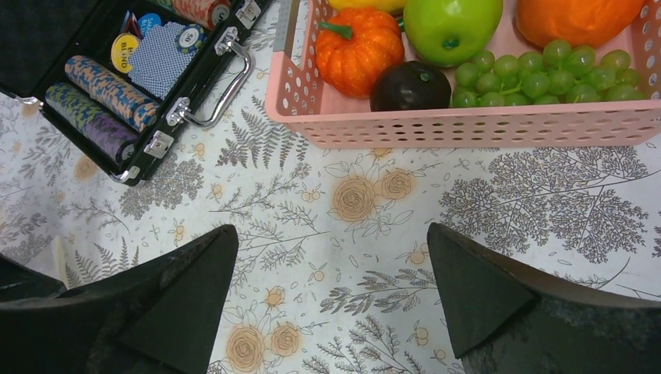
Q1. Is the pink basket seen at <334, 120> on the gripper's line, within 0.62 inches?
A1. No.

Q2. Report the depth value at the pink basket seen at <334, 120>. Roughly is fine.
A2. 10 inches.

